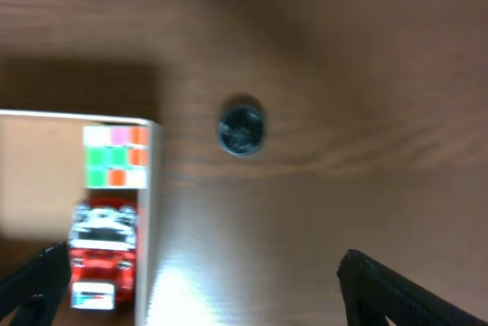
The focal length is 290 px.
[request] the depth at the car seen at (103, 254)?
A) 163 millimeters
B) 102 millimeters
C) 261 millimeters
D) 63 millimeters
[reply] C) 261 millimeters
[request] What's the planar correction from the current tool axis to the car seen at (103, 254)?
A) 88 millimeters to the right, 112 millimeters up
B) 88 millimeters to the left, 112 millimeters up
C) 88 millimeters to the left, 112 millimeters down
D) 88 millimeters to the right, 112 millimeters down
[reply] C) 88 millimeters to the left, 112 millimeters down
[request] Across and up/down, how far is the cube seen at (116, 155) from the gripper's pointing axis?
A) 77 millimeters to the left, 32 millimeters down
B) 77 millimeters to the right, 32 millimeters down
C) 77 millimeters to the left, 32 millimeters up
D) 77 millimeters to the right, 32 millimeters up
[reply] A) 77 millimeters to the left, 32 millimeters down
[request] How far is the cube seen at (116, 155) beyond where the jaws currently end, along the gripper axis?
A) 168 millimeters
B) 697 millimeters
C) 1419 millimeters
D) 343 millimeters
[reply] A) 168 millimeters
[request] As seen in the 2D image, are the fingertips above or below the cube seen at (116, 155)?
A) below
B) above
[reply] A) below
